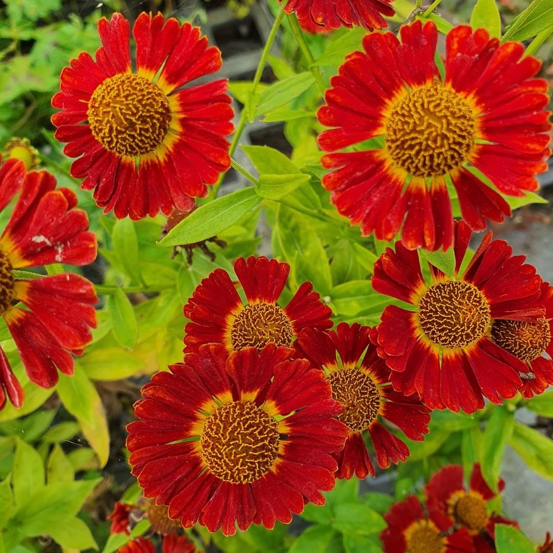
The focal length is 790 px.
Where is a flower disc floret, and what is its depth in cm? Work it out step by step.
Position in the image: (429, 131)
Edges: (402, 167), (458, 94)
Apparent size = √((458 - 402)² + (167 - 94)²) = 92 px
Real size ≈ 2.0 cm
Depth = focal length × real size / apparent size = 790 × 2.0 / 92 = 17.2 cm
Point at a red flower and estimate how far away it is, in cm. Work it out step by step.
Position in the image: (236, 438)
Edges: (130, 450), (342, 425)
Apparent size = √((342 - 130)² + (450 - 425)²) = 213 px
Real size ≈ 4.9 cm
Depth = focal length × real size / apparent size = 790 × 4.9 / 213 = 18.2 cm
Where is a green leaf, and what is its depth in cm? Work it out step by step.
Position in the image: (213, 217)
Edges: (160, 245), (257, 194)
Apparent size = √((257 - 160)² + (245 - 194)²) = 110 px
Real size ≈ 2.7 cm
Depth = focal length × real size / apparent size = 790 × 2.7 / 110 = 19.4 cm
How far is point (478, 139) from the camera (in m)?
0.174
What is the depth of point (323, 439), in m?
0.178
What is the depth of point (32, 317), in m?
0.167
